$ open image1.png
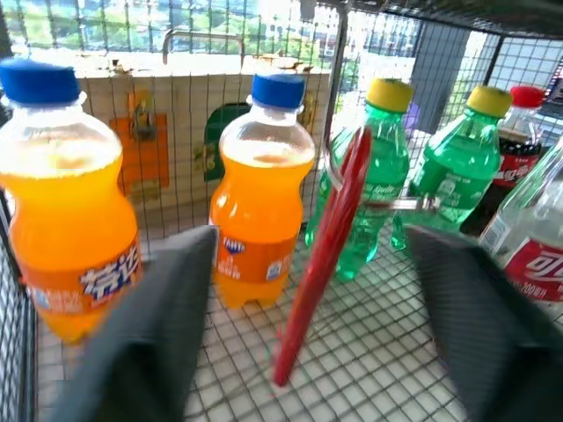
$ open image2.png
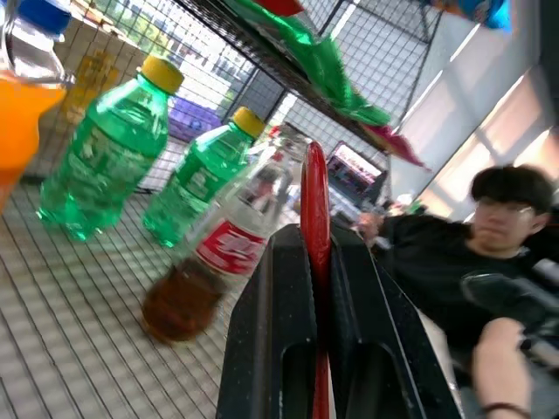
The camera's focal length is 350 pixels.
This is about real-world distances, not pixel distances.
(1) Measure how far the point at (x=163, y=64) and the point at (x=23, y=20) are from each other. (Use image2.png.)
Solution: roughly 9.0 centimeters
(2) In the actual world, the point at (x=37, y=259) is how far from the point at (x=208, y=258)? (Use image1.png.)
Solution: About 12.7 centimeters, straight-line.
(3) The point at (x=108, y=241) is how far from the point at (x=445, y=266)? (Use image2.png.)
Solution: Roughly 82.4 centimeters.
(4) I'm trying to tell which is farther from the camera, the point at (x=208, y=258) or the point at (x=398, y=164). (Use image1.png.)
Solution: The point at (x=398, y=164) is further.
